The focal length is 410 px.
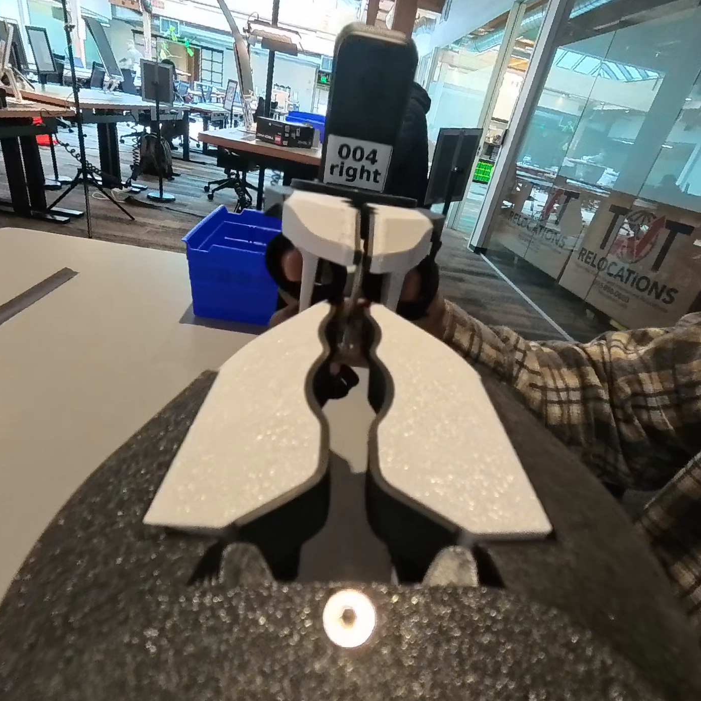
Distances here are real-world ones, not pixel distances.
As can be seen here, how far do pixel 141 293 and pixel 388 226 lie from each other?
20.30 inches

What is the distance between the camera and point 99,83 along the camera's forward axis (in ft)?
15.52

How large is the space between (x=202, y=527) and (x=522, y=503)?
5.2cm

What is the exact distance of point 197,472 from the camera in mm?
72

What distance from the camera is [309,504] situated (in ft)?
0.23

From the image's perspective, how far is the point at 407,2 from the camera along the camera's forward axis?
10.552 feet

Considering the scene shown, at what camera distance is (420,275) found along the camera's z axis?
22.0 centimetres

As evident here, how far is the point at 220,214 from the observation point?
2.057 feet

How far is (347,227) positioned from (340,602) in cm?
11.0

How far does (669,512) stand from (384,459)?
1.344ft

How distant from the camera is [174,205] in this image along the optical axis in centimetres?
365.0

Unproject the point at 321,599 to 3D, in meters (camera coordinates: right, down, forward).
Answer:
(-0.004, 0.031, 0.052)

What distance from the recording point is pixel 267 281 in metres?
0.50

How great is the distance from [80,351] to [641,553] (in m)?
0.48

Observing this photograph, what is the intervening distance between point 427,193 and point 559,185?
202.5 centimetres

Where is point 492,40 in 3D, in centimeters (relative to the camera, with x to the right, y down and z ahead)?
(170.1, -373.1, 475.6)

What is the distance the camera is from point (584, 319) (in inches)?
117.15

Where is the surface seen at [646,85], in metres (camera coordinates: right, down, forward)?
(1.786, -1.608, 2.399)
